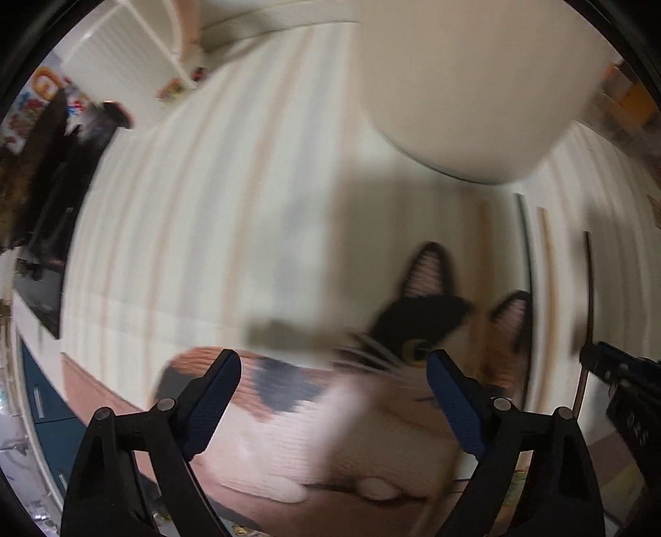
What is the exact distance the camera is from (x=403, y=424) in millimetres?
125

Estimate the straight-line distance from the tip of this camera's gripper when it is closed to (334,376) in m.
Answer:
0.021

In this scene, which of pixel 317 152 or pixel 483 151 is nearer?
pixel 483 151

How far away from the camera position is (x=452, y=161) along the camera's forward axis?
0.132 m

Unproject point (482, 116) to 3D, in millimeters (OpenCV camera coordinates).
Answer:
(75, -81, 89)

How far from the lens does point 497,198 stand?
0.140 m

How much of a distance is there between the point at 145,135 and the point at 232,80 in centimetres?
13.1

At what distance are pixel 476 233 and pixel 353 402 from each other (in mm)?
127

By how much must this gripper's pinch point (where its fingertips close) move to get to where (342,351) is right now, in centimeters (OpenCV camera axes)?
(0.6, 0.5, 0.8)

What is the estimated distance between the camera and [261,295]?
0.151m

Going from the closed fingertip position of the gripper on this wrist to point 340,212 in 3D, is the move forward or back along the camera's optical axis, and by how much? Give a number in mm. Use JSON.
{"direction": "forward", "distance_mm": 23}

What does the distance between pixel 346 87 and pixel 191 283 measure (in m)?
0.207

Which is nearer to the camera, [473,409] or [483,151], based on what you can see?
[473,409]

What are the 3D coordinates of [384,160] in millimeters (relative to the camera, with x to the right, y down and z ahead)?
(35, -82, 156)

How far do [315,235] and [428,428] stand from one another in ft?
0.448

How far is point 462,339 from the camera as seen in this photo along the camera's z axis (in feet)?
0.423

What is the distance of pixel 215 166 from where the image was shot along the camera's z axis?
0.581 ft

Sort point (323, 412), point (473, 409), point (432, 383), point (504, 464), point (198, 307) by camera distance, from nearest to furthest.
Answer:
1. point (504, 464)
2. point (473, 409)
3. point (432, 383)
4. point (323, 412)
5. point (198, 307)

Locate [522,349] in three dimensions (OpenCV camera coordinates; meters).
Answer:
(0.119, 0.043, 0.121)

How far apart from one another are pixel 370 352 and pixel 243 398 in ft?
0.281

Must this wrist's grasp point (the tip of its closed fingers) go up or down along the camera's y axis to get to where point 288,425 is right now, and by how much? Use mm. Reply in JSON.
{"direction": "down", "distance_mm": 54}

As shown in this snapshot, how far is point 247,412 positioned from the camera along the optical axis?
139 millimetres

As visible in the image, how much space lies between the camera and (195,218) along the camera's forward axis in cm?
17.0

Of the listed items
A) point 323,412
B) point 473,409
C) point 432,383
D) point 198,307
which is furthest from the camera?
point 198,307

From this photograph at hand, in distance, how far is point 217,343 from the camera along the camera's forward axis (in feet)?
0.492

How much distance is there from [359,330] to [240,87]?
0.266 meters

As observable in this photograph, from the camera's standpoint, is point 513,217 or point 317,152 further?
point 317,152
